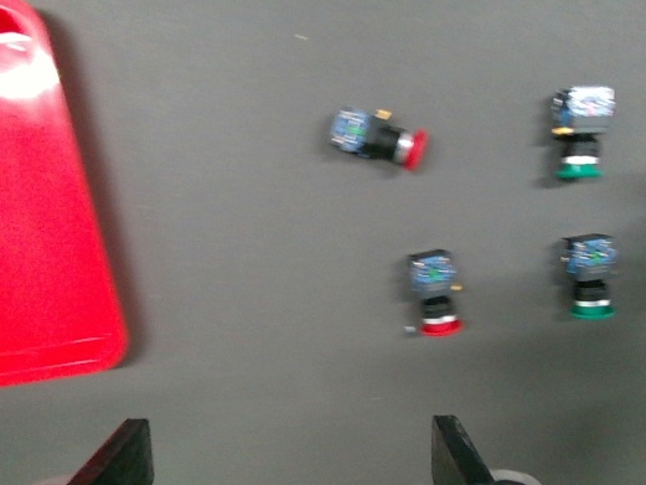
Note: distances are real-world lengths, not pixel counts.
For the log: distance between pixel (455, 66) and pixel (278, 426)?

38.9 centimetres

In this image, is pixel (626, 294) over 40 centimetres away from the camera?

yes

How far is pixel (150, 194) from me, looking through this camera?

45.0 centimetres

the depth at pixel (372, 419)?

49.2 centimetres

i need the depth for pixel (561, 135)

42.9 centimetres

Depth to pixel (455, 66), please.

43.6 centimetres

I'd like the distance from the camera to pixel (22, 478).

49.7 centimetres

